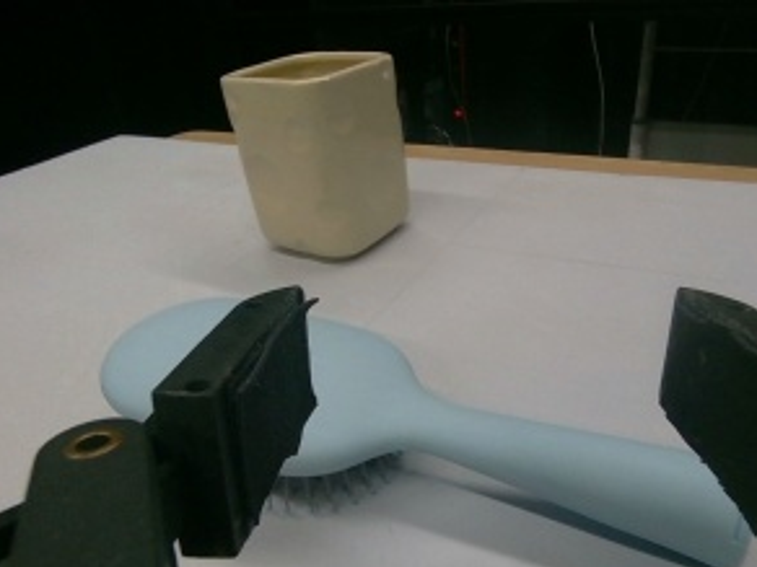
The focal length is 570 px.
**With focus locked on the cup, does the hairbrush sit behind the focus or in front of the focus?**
In front of the focus.

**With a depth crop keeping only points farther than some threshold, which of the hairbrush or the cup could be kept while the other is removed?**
The cup.

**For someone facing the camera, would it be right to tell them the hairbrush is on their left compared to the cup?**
Yes.

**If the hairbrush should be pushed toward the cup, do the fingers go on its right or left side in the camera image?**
Right.

